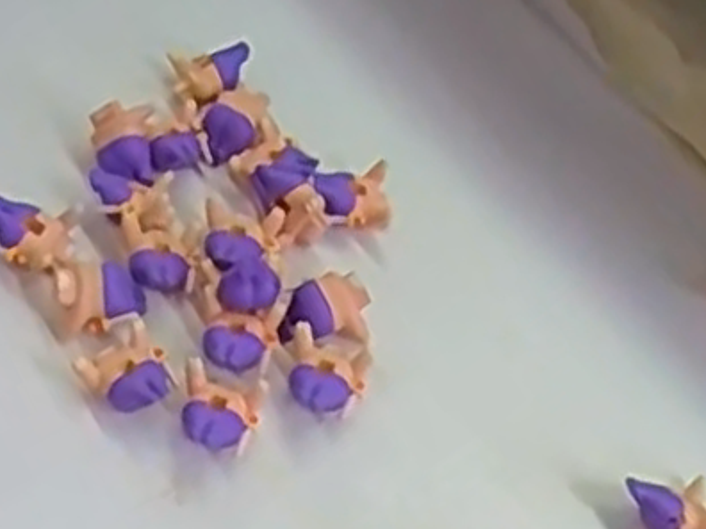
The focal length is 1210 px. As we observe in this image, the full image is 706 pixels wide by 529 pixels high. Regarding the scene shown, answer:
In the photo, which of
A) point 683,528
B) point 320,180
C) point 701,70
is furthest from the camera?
point 701,70

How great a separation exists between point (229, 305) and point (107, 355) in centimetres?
4.2

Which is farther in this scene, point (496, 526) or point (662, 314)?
point (662, 314)

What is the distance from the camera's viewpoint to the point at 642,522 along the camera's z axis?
0.376 metres

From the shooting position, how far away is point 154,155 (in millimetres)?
426

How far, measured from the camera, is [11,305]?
397 millimetres

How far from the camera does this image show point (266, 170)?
418 millimetres

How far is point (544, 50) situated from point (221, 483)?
0.230m

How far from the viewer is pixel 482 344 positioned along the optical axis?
421mm

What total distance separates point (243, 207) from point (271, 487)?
0.110m

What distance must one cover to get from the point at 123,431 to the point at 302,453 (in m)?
0.057

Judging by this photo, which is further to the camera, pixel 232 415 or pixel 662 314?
pixel 662 314

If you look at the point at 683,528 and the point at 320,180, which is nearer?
the point at 683,528

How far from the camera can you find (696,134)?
47.0 cm

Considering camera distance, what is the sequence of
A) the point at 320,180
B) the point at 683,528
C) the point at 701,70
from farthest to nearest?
the point at 701,70, the point at 320,180, the point at 683,528

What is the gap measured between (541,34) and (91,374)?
0.775ft

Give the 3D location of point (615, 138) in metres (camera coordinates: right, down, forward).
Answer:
(0.101, -0.048, 0.475)

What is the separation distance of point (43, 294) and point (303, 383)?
0.097 meters

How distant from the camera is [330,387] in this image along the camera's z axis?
382 mm

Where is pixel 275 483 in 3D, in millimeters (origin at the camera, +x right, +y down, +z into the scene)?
(-24, 68, 371)

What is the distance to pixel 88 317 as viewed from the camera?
0.386 metres

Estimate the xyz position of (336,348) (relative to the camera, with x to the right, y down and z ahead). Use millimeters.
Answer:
(-6, 27, 390)
